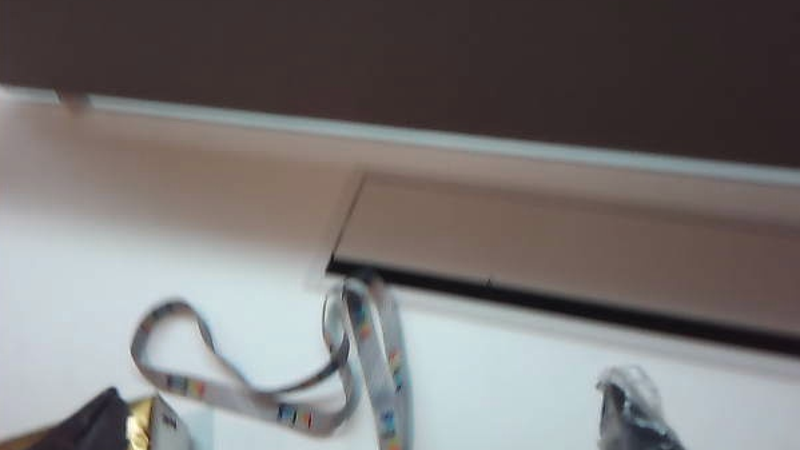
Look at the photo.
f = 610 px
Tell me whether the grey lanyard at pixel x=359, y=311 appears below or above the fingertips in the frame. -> above
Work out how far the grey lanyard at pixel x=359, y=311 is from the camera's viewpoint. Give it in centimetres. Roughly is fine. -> 41 cm
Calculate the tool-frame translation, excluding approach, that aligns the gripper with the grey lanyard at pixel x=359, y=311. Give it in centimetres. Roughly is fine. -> left: 4 cm, down: 22 cm
